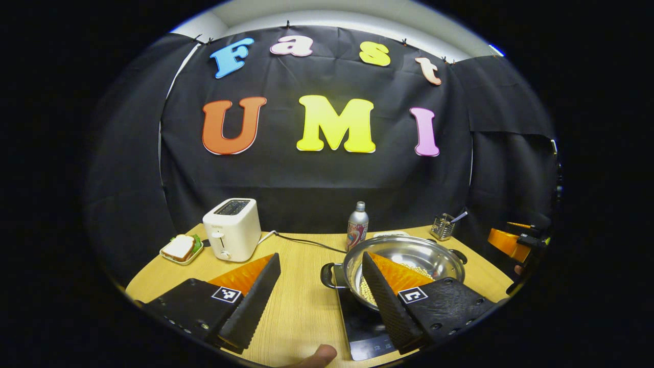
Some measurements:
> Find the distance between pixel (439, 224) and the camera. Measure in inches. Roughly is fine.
20 in
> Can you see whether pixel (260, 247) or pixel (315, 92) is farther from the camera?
pixel (315, 92)
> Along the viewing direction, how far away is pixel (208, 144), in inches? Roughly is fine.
22 in
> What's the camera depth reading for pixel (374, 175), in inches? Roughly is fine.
28 in
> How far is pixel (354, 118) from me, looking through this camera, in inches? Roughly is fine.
26 in
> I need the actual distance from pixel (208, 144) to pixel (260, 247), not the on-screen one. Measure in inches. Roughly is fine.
21 in
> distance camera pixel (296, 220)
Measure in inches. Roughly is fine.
27 in
